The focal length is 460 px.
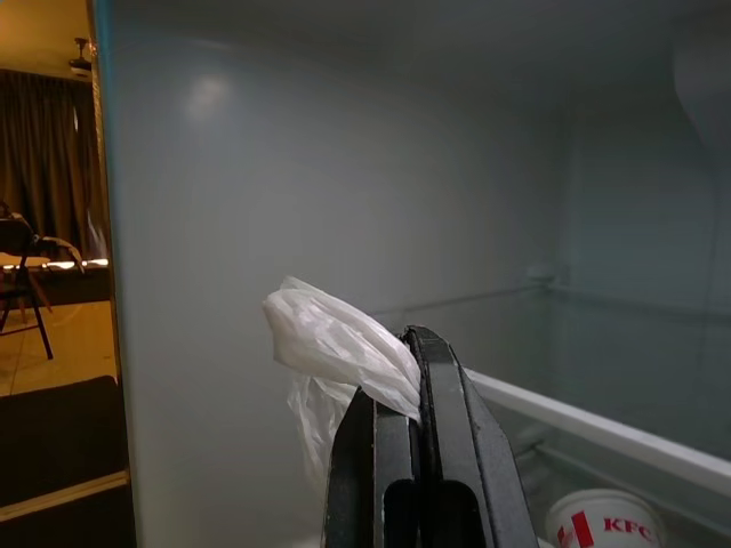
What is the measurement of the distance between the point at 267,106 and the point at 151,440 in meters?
0.206

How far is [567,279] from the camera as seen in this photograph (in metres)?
0.436

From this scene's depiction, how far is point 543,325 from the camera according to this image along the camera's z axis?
42.3 centimetres

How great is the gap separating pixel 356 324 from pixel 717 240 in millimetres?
363

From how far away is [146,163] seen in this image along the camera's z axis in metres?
0.248

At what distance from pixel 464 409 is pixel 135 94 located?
0.807 feet

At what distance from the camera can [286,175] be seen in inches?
11.40

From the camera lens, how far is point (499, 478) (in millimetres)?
67

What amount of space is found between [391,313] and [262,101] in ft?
0.547

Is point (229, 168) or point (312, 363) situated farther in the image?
point (229, 168)

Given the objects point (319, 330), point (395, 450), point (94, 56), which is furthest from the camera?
point (94, 56)

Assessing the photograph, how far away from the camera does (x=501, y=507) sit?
0.210ft

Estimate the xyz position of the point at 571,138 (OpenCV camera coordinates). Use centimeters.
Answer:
(19.1, -12.1, 42.1)

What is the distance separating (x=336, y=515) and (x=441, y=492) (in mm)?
16

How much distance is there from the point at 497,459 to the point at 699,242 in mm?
372

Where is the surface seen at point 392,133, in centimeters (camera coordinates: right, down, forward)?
(2.0, -9.7, 32.7)

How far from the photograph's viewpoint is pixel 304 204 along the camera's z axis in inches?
11.67

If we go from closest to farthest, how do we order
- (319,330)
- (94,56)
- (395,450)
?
(395,450)
(319,330)
(94,56)

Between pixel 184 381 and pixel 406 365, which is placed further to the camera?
pixel 184 381

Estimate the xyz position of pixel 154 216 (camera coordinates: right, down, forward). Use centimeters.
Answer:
(-11.5, -2.9, 25.1)

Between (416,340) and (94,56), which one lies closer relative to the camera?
(416,340)

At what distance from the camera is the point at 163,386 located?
0.257m

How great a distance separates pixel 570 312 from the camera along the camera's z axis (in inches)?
17.16
